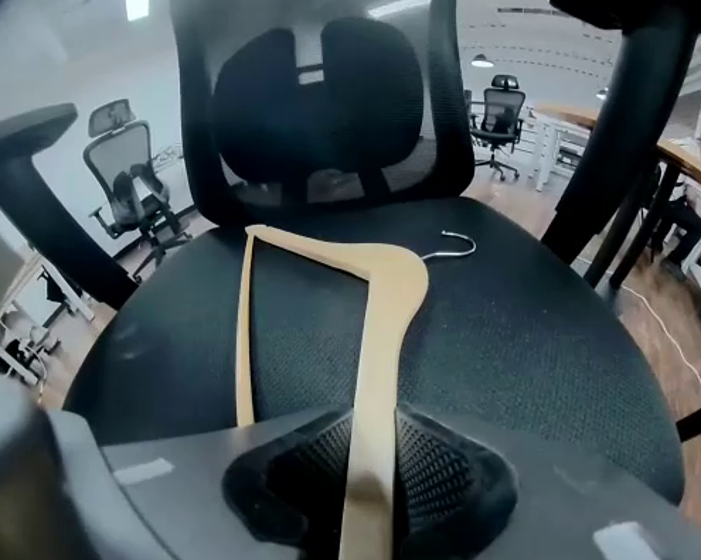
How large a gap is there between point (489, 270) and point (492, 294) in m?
0.029

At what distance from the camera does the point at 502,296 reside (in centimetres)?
13.1

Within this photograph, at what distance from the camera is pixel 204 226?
2.030m

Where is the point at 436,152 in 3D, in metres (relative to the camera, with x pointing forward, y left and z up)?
(0.282, -0.124, 0.197)

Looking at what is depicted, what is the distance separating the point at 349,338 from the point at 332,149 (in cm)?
28.5

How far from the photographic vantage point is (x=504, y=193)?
166.6 centimetres

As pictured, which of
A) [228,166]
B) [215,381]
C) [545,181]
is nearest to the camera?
[215,381]

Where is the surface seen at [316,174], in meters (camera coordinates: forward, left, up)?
(0.321, 0.055, 0.165)

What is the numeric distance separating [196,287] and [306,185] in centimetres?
22.0

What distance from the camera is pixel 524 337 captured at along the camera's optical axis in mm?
103

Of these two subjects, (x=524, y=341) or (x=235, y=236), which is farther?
(x=235, y=236)

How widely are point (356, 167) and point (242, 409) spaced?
331 millimetres

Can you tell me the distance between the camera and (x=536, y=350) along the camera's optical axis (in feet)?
0.309

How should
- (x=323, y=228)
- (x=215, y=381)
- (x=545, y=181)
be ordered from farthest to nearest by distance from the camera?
(x=545, y=181)
(x=323, y=228)
(x=215, y=381)

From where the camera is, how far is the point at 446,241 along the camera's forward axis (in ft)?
0.644

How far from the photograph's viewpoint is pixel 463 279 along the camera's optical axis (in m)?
0.151

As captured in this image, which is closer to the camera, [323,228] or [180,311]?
[180,311]

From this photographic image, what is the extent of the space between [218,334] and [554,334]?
0.243 metres

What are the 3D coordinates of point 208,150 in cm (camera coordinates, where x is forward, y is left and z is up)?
(28.9, 22.9, 20.8)

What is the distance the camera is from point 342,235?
0.242m

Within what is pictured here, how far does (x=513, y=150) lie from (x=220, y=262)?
4390 millimetres

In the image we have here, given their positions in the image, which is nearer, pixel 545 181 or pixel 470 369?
pixel 470 369

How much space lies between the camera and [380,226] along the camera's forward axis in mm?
246
